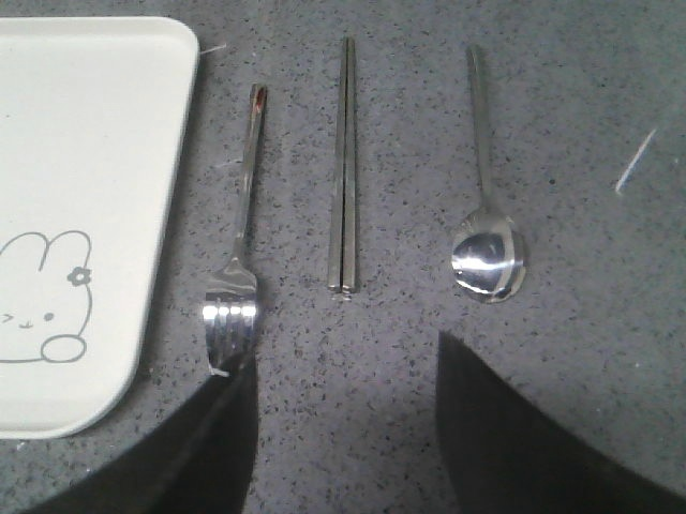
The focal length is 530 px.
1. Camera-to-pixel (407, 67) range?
Approx. 340 millimetres
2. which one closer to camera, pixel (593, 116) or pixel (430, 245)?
Pixel (430, 245)
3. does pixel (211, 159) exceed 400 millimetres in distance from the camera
No
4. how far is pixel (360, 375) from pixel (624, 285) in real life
Approx. 136 millimetres
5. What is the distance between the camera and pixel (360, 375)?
Approx. 239 millimetres
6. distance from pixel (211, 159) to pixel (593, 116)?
Approx. 226 millimetres
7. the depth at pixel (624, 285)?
Approx. 259 millimetres
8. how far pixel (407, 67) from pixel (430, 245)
Approx. 133 millimetres
